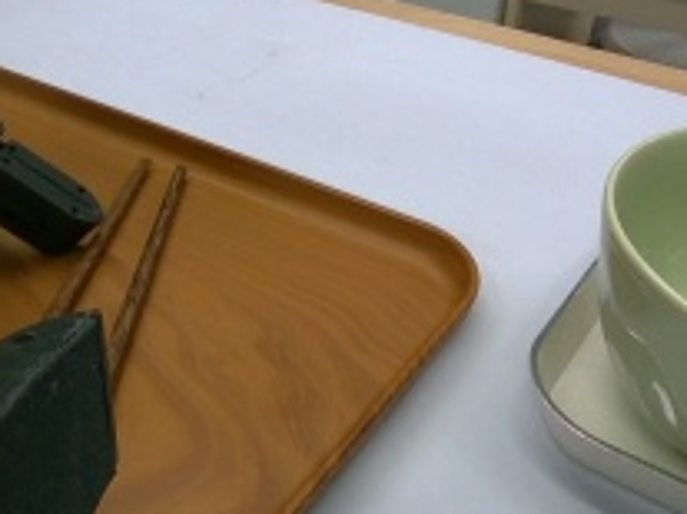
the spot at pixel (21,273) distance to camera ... 25.7 centimeters
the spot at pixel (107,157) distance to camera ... 32.7 centimeters
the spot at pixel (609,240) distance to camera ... 17.6 centimeters
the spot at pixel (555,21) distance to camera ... 162.0 centimeters
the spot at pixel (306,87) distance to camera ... 40.0 centimeters
